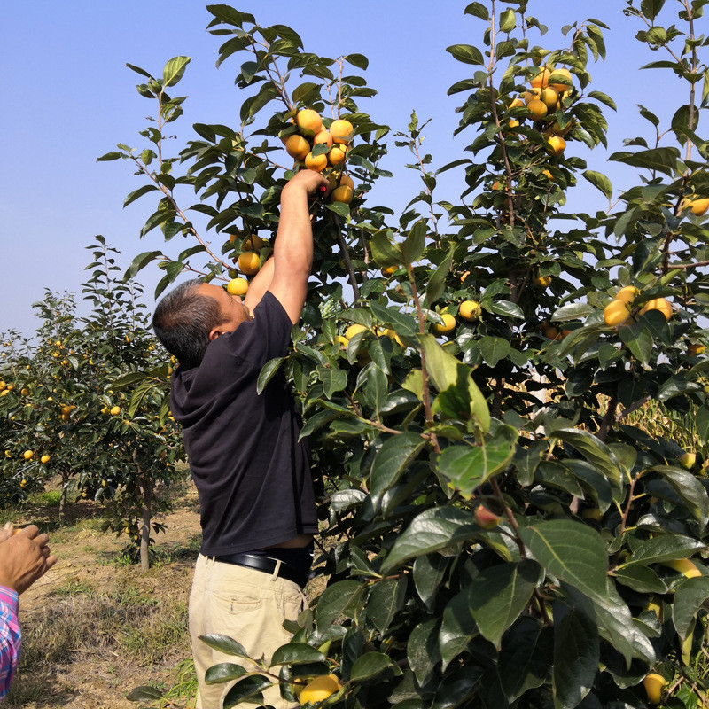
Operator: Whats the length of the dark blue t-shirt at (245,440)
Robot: about 0.66 m
